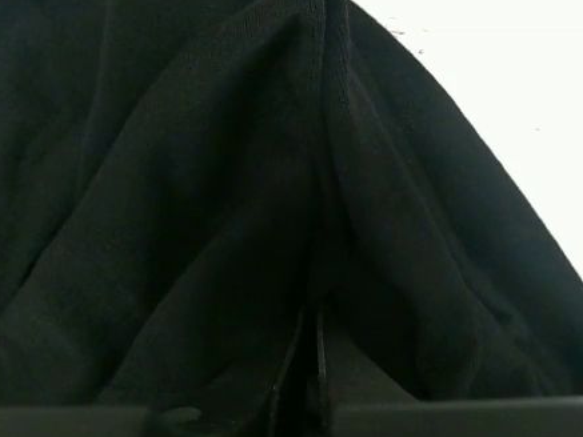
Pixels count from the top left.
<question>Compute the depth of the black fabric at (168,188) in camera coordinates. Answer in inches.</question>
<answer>5.8 in</answer>
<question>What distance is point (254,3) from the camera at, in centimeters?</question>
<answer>13.8 cm</answer>
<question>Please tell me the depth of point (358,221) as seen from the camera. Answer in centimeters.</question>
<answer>13.1 cm</answer>
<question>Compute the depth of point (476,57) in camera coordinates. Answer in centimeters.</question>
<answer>13.6 cm</answer>
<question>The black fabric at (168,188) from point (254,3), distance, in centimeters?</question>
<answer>5.3 cm</answer>
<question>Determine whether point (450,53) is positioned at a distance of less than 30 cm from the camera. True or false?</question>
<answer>True</answer>
